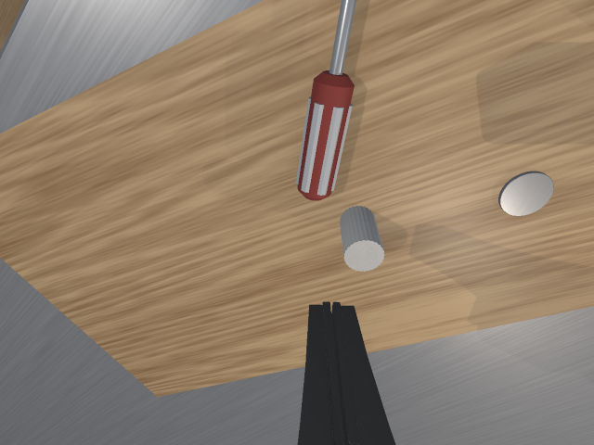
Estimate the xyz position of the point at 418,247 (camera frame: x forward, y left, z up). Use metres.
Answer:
(0.177, -0.064, -0.013)

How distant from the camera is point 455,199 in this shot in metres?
0.16

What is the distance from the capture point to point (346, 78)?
4.80 inches

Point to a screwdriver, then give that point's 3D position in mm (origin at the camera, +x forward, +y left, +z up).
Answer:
(327, 118), at (126, -11, 39)

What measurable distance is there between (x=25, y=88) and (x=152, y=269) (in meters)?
0.10

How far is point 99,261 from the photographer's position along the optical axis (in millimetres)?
192

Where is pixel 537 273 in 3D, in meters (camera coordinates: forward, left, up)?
(0.184, -0.131, -0.028)

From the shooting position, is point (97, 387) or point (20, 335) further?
point (97, 387)

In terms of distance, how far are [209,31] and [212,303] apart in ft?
0.48

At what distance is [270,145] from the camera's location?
14.9 centimetres

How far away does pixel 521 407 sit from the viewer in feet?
0.85

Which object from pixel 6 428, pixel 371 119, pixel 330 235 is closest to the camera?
pixel 371 119

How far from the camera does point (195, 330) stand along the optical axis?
22.2 cm

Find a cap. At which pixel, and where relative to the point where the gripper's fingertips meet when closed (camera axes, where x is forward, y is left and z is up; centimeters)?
(361, 239), offset (5.0, -1.8, 2.1)

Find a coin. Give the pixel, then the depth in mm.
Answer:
[525, 193], 155 mm

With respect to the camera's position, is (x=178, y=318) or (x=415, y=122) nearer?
(x=415, y=122)

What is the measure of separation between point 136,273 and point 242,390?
0.426ft

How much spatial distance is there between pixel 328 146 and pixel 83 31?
10.2 cm

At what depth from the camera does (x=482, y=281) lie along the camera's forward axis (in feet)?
0.62

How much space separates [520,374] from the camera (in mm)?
235
